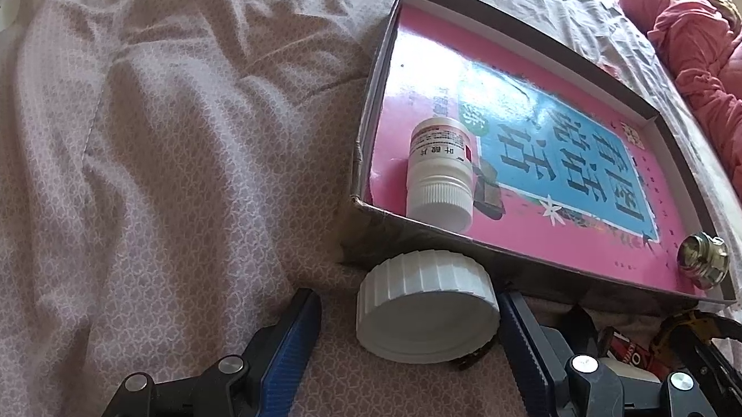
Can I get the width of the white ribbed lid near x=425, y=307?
44 mm

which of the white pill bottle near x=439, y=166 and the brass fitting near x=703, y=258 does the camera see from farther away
the brass fitting

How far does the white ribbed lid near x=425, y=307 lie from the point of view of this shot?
102 mm

